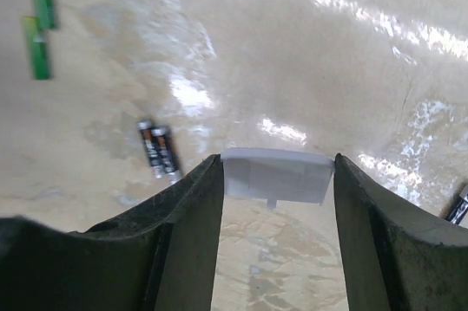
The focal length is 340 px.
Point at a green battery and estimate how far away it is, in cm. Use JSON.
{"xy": [36, 41], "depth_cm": 23.0}
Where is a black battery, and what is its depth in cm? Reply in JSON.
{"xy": [146, 125], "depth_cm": 23.5}
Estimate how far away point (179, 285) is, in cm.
7.9
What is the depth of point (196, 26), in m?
0.221
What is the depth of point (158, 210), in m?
0.086
